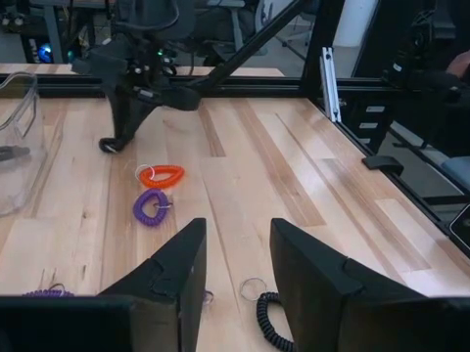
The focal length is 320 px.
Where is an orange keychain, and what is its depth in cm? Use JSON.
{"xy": [175, 170], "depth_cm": 43.7}
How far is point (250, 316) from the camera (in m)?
0.283
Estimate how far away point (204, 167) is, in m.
0.459
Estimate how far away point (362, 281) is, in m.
0.064
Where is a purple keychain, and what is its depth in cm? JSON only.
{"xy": [154, 194], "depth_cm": 39.7}
